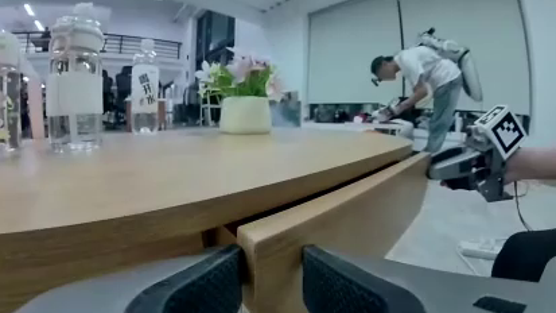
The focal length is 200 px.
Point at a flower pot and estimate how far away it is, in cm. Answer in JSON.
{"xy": [244, 115], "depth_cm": 38.7}
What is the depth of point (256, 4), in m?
3.806
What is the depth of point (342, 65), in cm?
330.4
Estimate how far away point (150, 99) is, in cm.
40.7
